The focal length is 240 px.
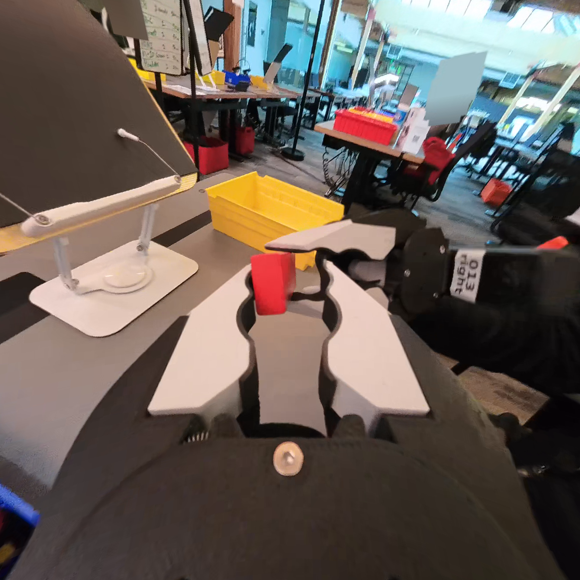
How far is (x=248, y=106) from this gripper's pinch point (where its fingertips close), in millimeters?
4281

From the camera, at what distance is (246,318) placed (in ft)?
0.33

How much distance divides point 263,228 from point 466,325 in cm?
41.3

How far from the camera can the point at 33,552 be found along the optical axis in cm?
4.1

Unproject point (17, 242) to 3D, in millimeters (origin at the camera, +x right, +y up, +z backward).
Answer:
(-283, 50, -253)

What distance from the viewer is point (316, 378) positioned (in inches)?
15.06

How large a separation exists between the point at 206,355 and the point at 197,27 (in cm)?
173.8

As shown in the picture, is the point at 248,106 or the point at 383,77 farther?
the point at 248,106

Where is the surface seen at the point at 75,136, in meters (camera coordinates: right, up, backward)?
(-0.274, 0.196, -0.311)

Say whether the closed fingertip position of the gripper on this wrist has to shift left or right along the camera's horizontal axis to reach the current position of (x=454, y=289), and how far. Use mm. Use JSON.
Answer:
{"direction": "right", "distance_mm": 137}

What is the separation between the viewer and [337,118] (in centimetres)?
165.8

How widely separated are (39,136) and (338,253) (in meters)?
0.38

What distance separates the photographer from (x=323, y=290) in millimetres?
129

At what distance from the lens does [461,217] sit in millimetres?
3373

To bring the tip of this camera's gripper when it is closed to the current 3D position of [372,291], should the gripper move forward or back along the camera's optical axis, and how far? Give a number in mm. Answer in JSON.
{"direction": "forward", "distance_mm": 40}

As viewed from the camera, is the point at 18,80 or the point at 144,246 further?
the point at 144,246

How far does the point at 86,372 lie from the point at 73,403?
4.1 centimetres

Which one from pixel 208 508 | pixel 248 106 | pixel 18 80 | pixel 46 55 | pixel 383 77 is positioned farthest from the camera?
pixel 248 106

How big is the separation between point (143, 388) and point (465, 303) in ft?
1.12

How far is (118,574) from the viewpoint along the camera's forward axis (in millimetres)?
36

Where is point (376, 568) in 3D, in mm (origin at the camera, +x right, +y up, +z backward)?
(13, -42, -37)

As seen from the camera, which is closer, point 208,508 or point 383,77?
point 208,508

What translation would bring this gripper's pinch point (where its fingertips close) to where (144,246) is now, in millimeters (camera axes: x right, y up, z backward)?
(-289, 71, -332)

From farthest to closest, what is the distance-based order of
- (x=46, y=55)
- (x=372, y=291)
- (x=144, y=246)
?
(x=144, y=246), (x=46, y=55), (x=372, y=291)

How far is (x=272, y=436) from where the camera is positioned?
1.004ft

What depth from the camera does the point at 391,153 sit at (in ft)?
5.16
